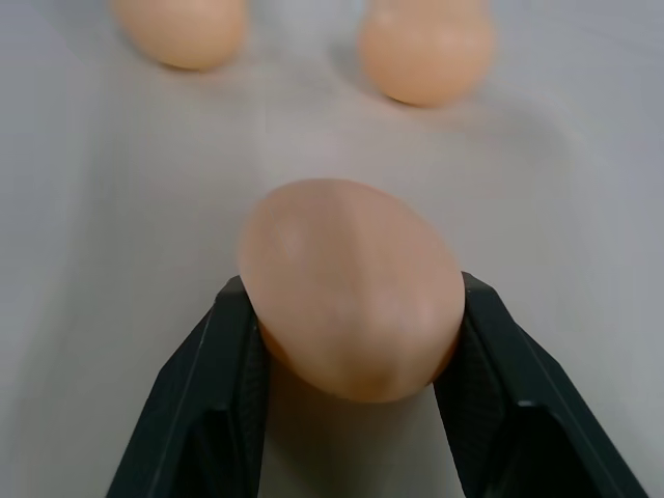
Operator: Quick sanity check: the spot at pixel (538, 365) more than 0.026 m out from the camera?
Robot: yes
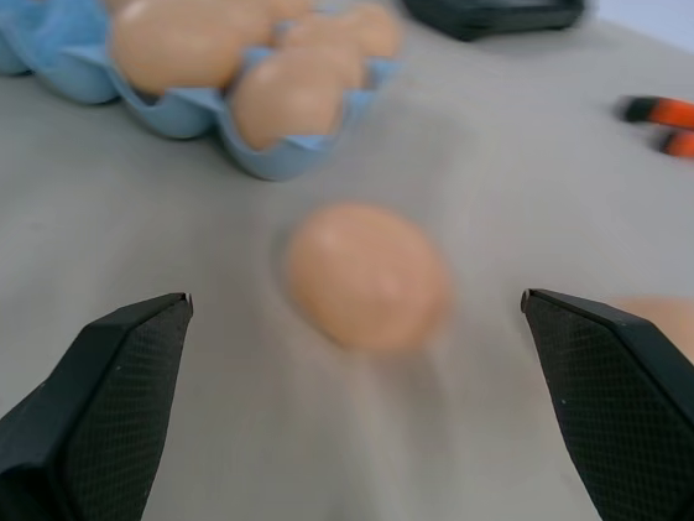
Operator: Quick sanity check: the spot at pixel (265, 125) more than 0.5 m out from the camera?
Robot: no
